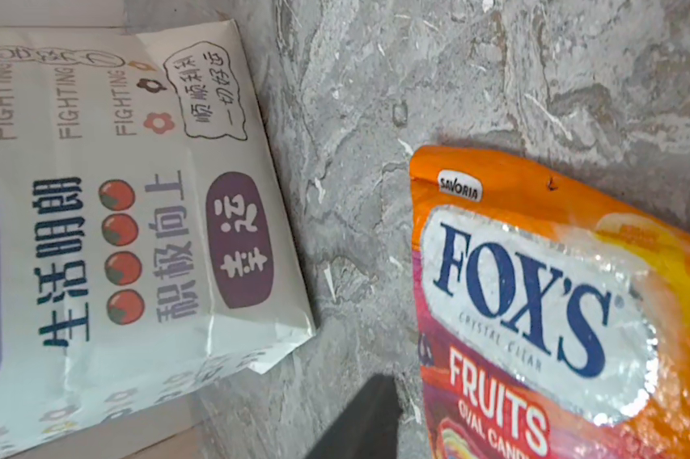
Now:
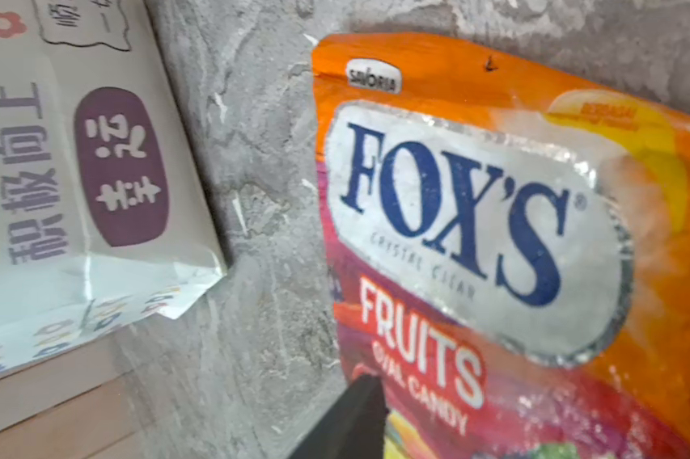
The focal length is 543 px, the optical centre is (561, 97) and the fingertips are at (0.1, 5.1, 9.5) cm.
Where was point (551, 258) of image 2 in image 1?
[598, 342]
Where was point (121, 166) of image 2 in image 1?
[239, 238]
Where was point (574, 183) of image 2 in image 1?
[614, 287]
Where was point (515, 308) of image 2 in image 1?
[572, 378]
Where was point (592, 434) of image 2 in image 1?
out of view
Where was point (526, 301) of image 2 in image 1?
[580, 373]
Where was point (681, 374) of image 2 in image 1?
out of view
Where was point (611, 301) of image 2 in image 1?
[643, 377]
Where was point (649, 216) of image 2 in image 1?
[668, 316]
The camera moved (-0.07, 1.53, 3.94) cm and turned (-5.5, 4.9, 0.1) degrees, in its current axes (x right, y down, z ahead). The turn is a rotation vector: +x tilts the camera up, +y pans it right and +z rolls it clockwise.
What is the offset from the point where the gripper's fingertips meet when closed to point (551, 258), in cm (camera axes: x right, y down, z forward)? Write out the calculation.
Same point in image 1: (598, 342)
Lens distortion: small, but non-square pixels can throw off triangulation
Depth by eye ≈ 8.6 cm
Right of the camera ≈ -0.2 cm
Down from the camera ≈ 2.4 cm
Offset = (right, down, depth) - fingertips = (-0.2, 2.4, 8.6) - (0.1, 5.1, 9.5) = (-0.3, -2.7, -0.9) cm
If I closed now, would that point be between the fingertips? no
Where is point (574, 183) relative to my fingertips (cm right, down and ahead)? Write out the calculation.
Same point in image 1: (614, 287)
Lens distortion: small, but non-square pixels can throw off triangulation
Depth by eye ≈ 8.3 cm
Right of the camera = (x - centre x) * depth / focal length = (574 - 561) * 8.3 / 543 = 0.2 cm
Down from the camera = (y - centre y) * depth / focal length = (183 - 97) * 8.3 / 543 = 1.3 cm
Offset = (right, down, depth) - fingertips = (0.2, 1.3, 8.3) - (0.1, 5.1, 9.5) = (0.1, -3.8, -1.2) cm
If I closed now, would that point be between the fingertips? no
